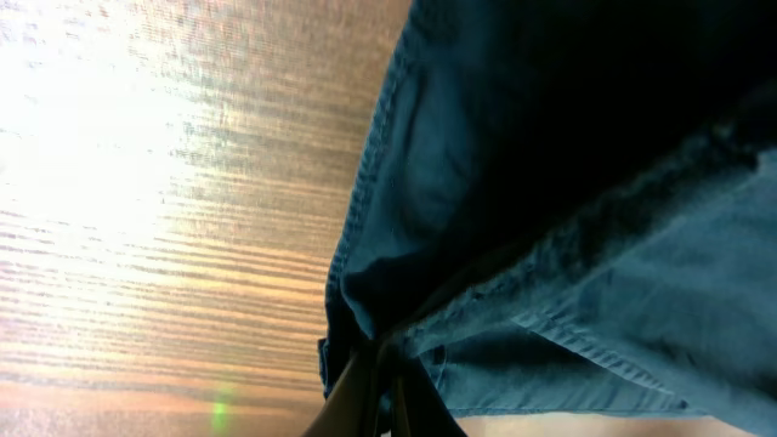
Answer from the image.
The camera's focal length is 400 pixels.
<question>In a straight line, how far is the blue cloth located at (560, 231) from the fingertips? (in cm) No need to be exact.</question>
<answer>Roughly 7 centimeters</answer>
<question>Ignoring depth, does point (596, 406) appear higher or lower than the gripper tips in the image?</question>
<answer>Lower</answer>
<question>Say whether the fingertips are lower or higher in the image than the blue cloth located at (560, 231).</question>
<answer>Lower</answer>
